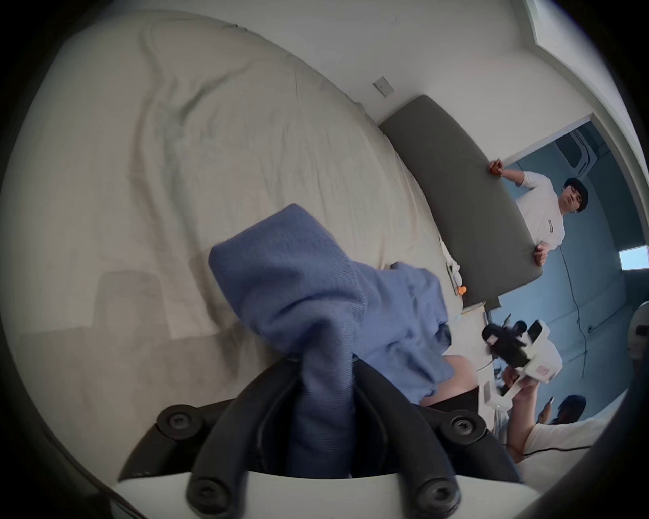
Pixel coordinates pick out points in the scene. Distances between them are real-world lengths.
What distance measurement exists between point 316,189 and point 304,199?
1.52 inches

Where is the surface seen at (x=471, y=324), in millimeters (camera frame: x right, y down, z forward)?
(819, 358, 832)

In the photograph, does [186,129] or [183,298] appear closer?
[183,298]

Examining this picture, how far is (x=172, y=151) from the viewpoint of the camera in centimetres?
12.0

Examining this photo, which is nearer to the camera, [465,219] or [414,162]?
[465,219]

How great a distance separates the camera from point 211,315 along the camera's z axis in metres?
0.113

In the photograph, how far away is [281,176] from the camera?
21.3 cm

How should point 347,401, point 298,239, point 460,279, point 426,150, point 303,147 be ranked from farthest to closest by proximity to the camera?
point 426,150 > point 460,279 > point 303,147 > point 298,239 > point 347,401

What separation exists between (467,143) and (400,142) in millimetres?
497

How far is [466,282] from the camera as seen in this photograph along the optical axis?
0.859 metres

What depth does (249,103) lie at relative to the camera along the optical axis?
225 mm

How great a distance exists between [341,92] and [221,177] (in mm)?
1258

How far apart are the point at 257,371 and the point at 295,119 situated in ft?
1.302

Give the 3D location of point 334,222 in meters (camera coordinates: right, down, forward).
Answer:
(0.013, -0.051, 0.252)

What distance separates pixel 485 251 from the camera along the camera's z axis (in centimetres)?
79.0

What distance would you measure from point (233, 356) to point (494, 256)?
114.9cm

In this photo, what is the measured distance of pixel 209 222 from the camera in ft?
0.436

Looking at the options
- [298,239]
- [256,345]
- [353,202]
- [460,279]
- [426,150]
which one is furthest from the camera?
[426,150]

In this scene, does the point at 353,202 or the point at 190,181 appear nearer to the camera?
the point at 190,181

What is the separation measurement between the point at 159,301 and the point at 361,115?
1.256m

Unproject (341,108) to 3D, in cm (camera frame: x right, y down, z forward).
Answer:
(6.9, -62.2, 62.8)

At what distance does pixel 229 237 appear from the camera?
0.466 ft

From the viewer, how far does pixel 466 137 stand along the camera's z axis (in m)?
0.814
